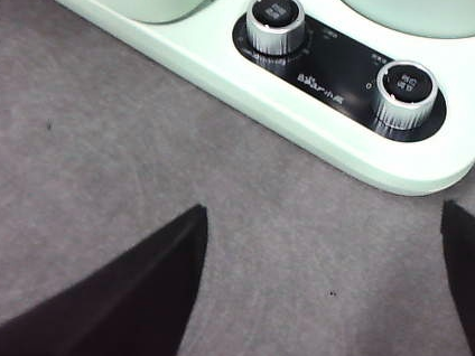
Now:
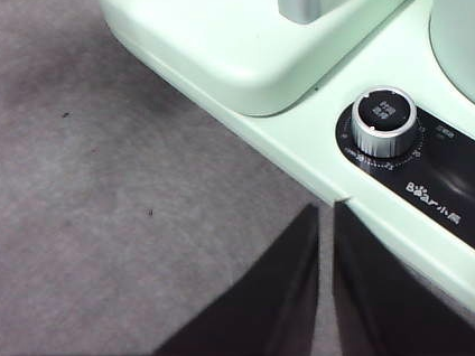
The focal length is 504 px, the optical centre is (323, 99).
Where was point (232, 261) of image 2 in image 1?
[137, 163]
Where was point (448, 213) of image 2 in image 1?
[333, 96]
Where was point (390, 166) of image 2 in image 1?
[283, 62]
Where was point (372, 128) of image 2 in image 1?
[266, 25]
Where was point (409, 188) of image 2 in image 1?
[300, 78]
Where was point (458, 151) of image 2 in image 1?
[341, 48]
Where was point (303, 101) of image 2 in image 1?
[200, 10]
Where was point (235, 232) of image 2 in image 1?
[139, 138]
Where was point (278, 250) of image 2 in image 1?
on the gripper
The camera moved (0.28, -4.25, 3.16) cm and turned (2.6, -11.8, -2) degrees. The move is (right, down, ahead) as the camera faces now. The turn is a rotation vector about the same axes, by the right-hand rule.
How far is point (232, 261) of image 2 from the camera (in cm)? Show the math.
Same point in image 1: (137, 163)
Lens distortion: small
Corrected for the turn = (137, 163) rotated by (-2.6, 11.8, 2) degrees = (245, 178)
Parallax in y = 178 - 261 = -83 px
Pixels from centre = 178 - 99 = 79 px
Depth = (focal length * move down - pixels from centre * move ahead) / parallax = (504 * (-4.25) - 79 * 3.16) / (-83) = (-2142 - 249.64) / (-83) = -2391.64 / (-83) = 28.8 cm
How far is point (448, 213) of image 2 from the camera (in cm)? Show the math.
Same point in image 1: (333, 96)
Lens distortion: small
Corrected for the turn = (333, 96) rotated by (-2.6, 11.8, 2) degrees = (439, 121)
Parallax in y = 121 - 213 = -92 px
Pixels from centre = 121 - 99 = 22 px
Depth = (focal length * move down - pixels from centre * move ahead) / parallax = (504 * (-4.25) - 22 * 3.16) / (-92) = (-2142 - 69.52) / (-92) = -2211.52 / (-92) = 24.0 cm
